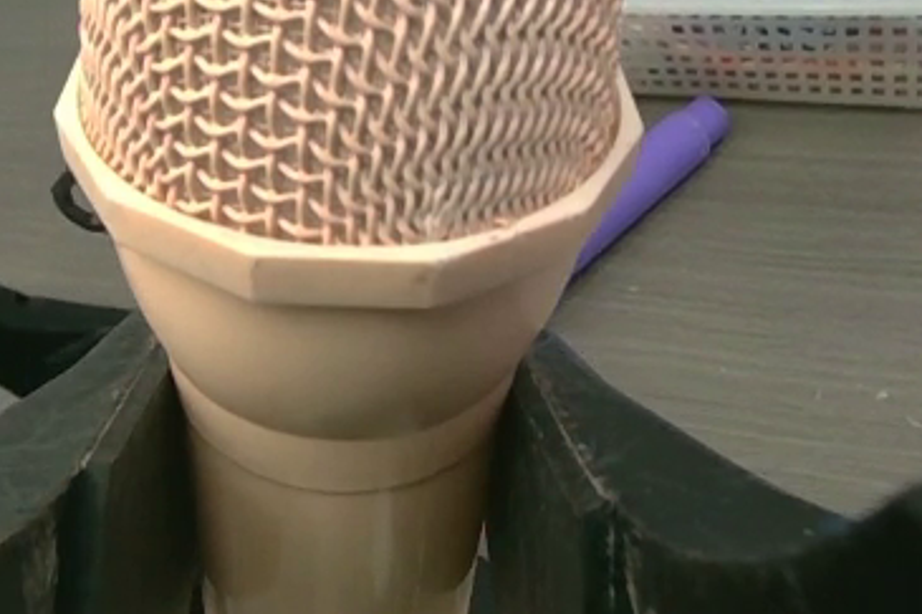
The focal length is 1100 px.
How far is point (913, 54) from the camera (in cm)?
52.7
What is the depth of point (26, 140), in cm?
81.6
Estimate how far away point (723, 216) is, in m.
0.569
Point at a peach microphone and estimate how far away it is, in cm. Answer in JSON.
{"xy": [352, 120], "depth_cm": 8.0}
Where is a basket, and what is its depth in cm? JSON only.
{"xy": [887, 51], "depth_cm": 52.9}
